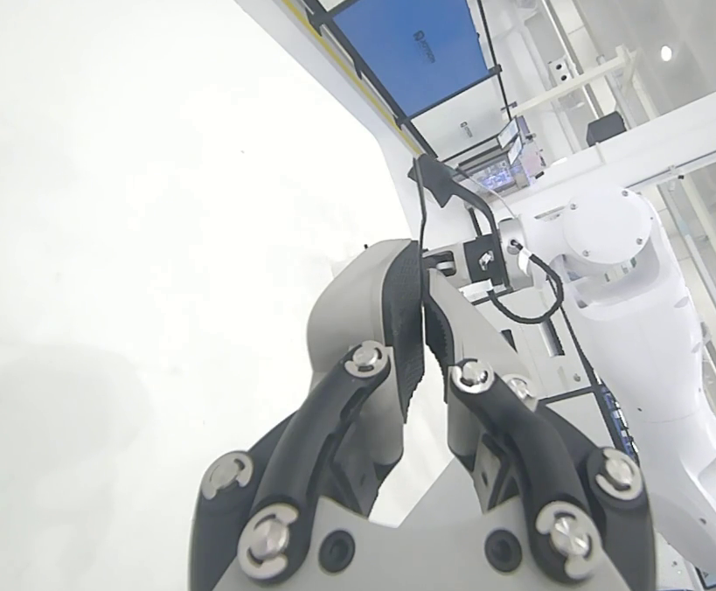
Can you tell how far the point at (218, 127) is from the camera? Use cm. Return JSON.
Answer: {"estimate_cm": 35.7}
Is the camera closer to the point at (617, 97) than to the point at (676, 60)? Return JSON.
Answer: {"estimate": false}
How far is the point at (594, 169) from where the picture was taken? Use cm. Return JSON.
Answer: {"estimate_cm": 340.1}
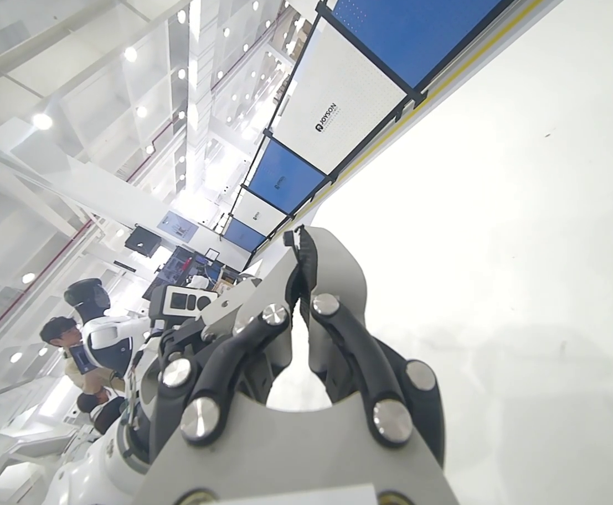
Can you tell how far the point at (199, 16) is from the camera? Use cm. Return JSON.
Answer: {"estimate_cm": 526.5}
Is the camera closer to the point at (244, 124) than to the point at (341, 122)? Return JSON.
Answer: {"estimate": false}
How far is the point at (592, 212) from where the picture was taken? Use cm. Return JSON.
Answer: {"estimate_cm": 15.5}
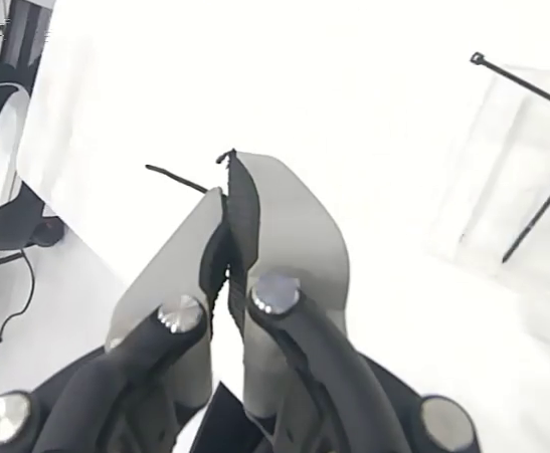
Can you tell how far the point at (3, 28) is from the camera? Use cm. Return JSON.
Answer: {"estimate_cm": 229.1}
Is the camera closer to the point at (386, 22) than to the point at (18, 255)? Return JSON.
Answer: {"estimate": true}
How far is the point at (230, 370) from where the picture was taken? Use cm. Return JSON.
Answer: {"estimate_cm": 35.6}
